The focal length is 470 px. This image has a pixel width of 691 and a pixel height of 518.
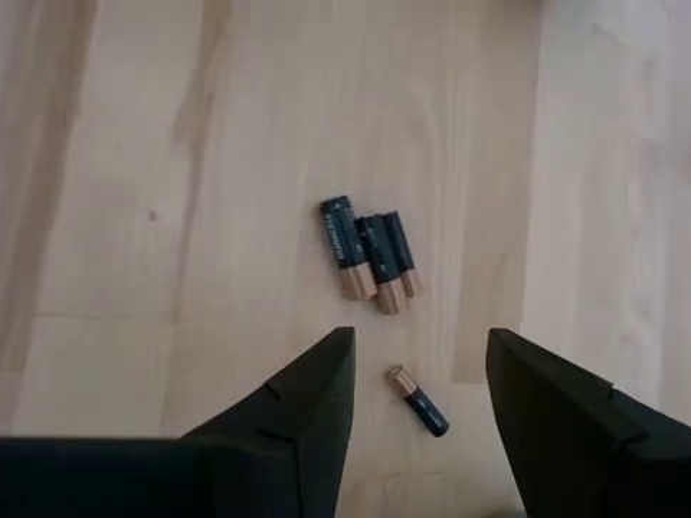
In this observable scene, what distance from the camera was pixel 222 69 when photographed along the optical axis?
207 millimetres

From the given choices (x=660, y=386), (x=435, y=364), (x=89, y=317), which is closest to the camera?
(x=89, y=317)

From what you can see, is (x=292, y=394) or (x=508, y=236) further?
(x=508, y=236)

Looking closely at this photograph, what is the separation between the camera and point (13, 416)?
6.68 inches

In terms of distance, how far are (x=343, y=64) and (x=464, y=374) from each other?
173mm

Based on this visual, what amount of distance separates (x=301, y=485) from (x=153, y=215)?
0.157m

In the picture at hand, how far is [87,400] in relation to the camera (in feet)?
0.586

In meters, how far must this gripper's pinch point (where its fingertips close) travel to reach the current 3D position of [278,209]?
0.123

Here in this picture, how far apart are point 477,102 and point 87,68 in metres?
0.193

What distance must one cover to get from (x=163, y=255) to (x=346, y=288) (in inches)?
3.18

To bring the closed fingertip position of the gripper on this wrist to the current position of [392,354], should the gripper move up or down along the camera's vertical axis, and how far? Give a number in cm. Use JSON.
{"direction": "down", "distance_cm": 2.9}

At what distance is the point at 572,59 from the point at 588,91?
2.4cm

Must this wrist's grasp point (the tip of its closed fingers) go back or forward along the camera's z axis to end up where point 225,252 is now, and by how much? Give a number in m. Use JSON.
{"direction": "forward", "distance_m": 0.095}

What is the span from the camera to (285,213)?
215mm

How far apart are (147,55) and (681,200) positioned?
377 millimetres

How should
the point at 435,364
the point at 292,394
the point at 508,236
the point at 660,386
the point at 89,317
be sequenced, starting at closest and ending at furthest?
1. the point at 292,394
2. the point at 89,317
3. the point at 435,364
4. the point at 508,236
5. the point at 660,386

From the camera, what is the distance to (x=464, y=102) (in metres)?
0.262

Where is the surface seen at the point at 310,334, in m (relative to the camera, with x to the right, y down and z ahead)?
(-0.016, 0.035, 0.215)

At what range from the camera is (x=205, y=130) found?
20.3cm

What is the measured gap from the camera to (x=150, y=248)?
0.191 m

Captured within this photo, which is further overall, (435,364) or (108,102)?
(435,364)

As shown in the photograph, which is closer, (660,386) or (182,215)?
(182,215)

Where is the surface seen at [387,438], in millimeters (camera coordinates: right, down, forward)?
(21, 88, 227)

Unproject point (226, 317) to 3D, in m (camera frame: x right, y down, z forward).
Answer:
(-0.050, 0.025, 0.201)

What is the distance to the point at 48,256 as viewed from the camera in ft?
0.582

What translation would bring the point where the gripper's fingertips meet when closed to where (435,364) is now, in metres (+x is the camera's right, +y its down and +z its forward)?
(0.029, 0.036, 0.134)

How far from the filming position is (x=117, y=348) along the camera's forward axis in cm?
18.4
